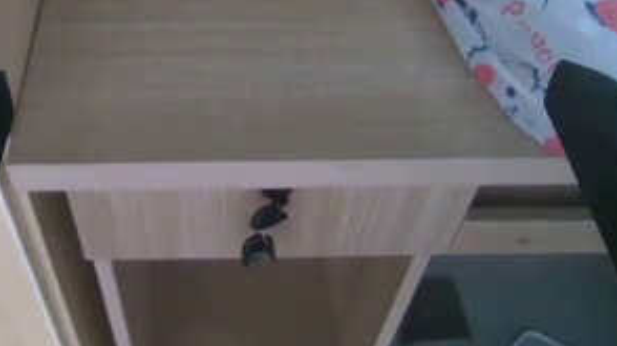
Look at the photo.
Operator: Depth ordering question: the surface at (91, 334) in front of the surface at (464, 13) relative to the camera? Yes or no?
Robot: No.
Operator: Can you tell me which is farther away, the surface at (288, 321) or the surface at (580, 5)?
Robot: The surface at (288, 321).
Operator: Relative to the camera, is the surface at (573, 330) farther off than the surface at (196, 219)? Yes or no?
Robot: Yes.
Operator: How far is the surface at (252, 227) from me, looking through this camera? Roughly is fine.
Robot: 48 cm.
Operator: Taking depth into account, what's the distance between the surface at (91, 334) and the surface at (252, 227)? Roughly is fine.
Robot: 33 cm.
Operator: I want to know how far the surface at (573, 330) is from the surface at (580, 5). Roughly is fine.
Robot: 89 cm.
